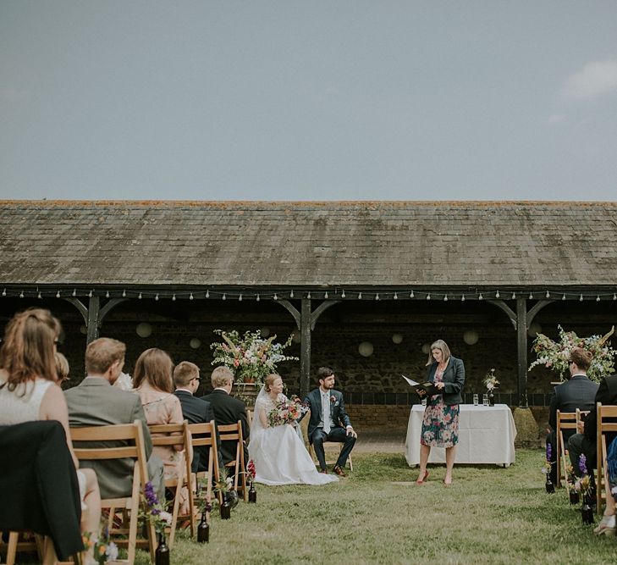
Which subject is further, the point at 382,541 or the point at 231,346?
the point at 231,346

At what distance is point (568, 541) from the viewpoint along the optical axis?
419cm

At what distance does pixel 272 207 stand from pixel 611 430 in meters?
10.6

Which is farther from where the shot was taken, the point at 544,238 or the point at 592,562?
the point at 544,238

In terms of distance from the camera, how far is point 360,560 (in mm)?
3820

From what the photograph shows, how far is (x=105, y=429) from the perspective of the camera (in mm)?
3340

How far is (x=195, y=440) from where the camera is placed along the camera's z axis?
4930 mm

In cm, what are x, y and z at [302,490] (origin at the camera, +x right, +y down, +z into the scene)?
(-6, 213, 678)

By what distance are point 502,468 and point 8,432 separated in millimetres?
6880

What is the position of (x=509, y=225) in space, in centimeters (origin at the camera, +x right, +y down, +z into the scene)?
(405, -114, 1327)

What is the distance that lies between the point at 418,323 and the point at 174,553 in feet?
33.8

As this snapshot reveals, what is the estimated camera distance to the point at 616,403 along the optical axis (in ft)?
15.4

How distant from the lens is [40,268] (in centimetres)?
1212

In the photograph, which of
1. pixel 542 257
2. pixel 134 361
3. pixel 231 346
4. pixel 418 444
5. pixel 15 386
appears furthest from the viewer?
pixel 134 361

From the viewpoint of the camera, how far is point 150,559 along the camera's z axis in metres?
3.79

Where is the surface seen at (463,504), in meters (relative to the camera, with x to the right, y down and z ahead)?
(1.32, 1.89, 5.62)

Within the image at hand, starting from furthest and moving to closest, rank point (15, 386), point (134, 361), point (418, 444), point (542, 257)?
point (134, 361), point (542, 257), point (418, 444), point (15, 386)

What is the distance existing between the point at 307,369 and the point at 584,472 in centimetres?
669

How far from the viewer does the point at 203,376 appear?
14.1m

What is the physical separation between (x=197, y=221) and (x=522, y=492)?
31.0ft

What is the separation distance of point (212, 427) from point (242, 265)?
286 inches

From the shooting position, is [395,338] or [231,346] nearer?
[231,346]

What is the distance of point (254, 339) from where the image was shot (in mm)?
10234
